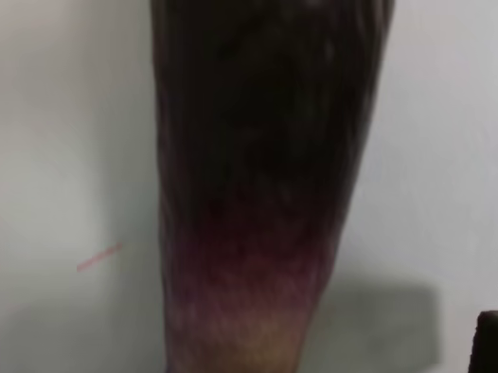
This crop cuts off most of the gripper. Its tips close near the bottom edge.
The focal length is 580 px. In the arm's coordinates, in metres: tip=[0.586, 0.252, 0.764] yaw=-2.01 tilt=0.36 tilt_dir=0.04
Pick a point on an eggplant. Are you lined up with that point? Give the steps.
Eggplant: pixel (252, 281)
Spot straight below the gripper: (233, 362)
Offset right in the image ≈ 0.007 m
Offset up in the image ≈ 0.021 m
Image right, in the arm's axes = (cos(yaw), sin(yaw)) = (cos(-2.01), sin(-2.01)) = (-0.425, -0.905)
Image up, in the arm's axes = (-sin(yaw), cos(yaw)) = (0.905, -0.425)
Move = offset right × image right + offset up × image up = 0.007 × (-0.425, -0.905) + 0.021 × (0.905, -0.425) = (0.016, -0.015) m
Target = tip + move = (0.586, 0.252) + (0.016, -0.015) = (0.602, 0.237) m
Length of the move = √(0.016² + (-0.015)²) = 0.022 m
Lined up (within 0.02 m)? 0.022 ≥ 0.02, so no
